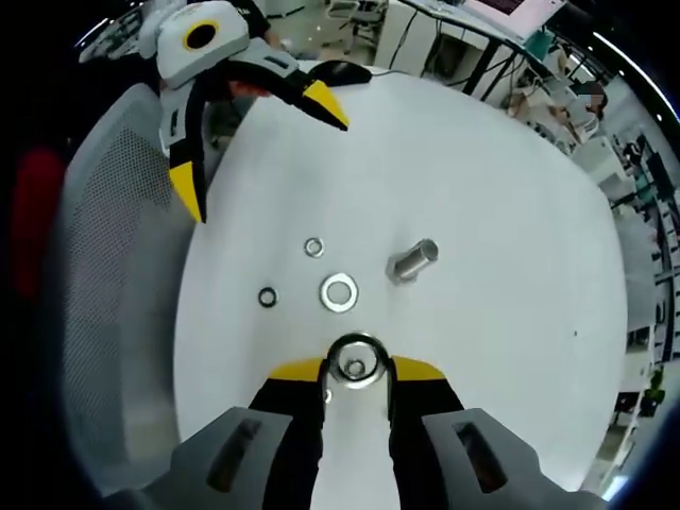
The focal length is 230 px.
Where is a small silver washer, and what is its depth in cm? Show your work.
Pixel: (343, 278)
Opposite edges: (338, 273), (338, 312)
Size in the image = 312 - 273 = 39 px
Actual size ≈ 3.7 cm
Distance = focal length · actual size / size in the image = 230 · 3.7 / 39 = 21.8 cm
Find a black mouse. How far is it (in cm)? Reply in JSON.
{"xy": [336, 73], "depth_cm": 27.4}
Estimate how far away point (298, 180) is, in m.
0.238
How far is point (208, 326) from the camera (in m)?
0.188
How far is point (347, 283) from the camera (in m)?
0.214
